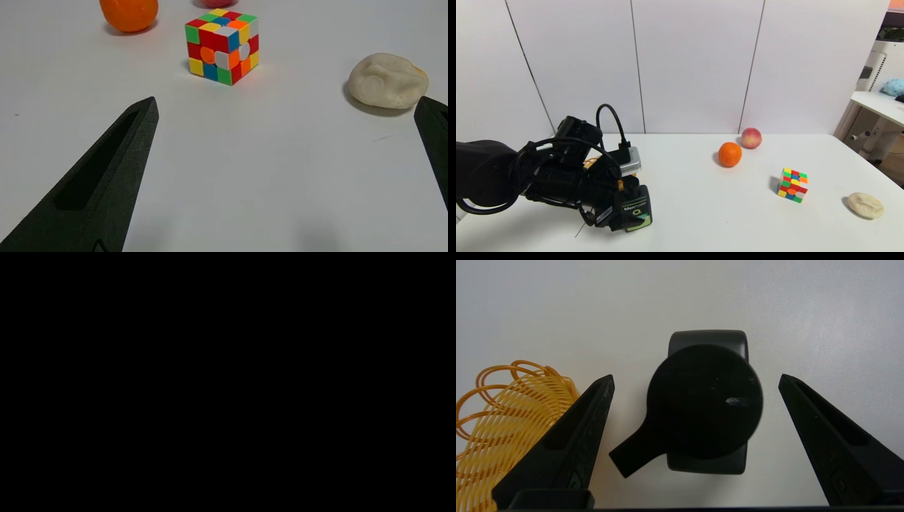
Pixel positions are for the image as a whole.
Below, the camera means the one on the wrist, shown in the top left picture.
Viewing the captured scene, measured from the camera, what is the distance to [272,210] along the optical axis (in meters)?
0.232

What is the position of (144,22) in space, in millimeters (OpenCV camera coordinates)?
(-107, -141, 470)

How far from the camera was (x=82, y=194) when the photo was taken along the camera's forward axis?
8.6cm

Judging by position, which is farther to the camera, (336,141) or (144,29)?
(144,29)

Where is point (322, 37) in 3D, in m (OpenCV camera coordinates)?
(0.130, -0.116, 0.433)

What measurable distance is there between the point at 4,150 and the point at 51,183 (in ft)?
0.235

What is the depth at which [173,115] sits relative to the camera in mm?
328

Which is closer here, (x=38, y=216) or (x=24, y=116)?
(x=38, y=216)

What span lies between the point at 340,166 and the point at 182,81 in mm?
197

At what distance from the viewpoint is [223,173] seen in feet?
0.863

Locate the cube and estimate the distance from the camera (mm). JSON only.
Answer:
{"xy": [222, 48], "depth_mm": 337}

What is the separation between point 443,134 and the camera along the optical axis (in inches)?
3.70

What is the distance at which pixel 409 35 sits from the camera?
42.3 cm

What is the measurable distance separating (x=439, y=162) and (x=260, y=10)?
0.465m

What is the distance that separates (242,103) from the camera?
1.096ft

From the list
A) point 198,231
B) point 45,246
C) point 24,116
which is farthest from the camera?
point 24,116

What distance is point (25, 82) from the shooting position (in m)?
0.400
